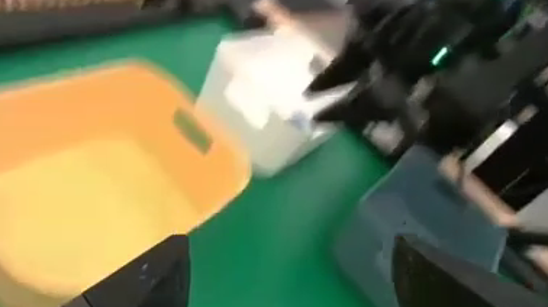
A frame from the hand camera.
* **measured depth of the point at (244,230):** 44.1 centimetres
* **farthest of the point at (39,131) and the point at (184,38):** the point at (184,38)
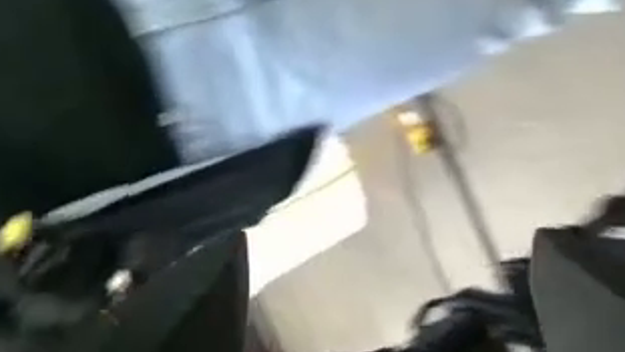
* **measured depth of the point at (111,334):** 7.0 centimetres
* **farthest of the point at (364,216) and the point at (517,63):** the point at (364,216)
